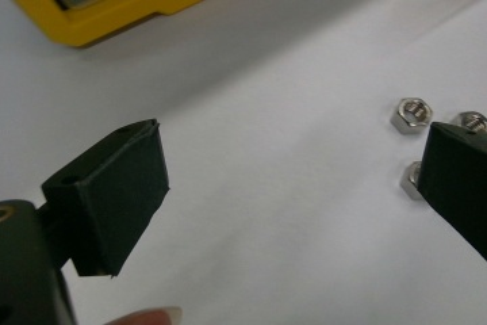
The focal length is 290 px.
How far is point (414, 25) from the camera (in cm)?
23.0
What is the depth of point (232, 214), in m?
0.17
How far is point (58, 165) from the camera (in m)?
0.17
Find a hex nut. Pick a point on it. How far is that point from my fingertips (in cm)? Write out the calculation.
Where the fingertips would meet: at (288, 149), depth ~ 10.8 cm
Hex nut: at (414, 113), depth ~ 18.7 cm
Forward = object depth - fingertip depth = 18.7 - 10.8 = 7.9 cm
Right of the fingertips ~ 8.4 cm
Down from the fingertips ~ -2.7 cm
Distance = sqrt(forward**2 + right**2 + down**2) = sqrt(7.9**2 + 8.4**2 + (-2.7)**2) = 11.8 cm
